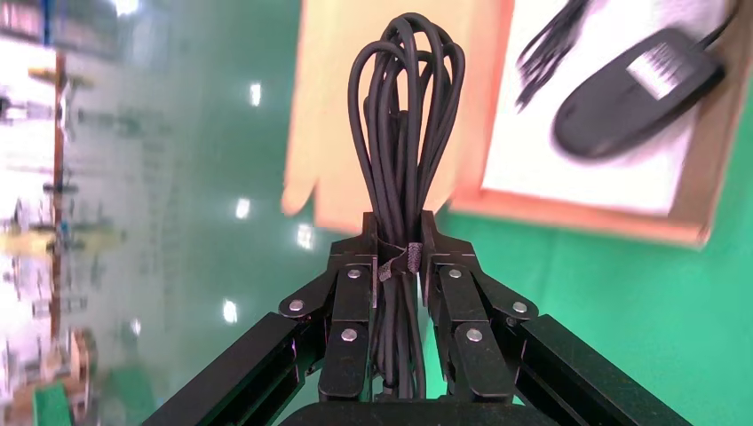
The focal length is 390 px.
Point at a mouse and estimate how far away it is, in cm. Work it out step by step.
Location: (660, 77)
Opposite edges: (609, 63), (660, 130)
Apparent size = sqrt((660 - 609)^2 + (130 - 63)^2) = 84 px
Real size ≈ 5.5 cm
Distance from the camera = focal length * real size / apparent size = 390 * 5.5 / 84 = 25.5 cm
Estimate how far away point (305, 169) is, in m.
0.444
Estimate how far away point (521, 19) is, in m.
0.323
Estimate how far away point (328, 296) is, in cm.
11.5
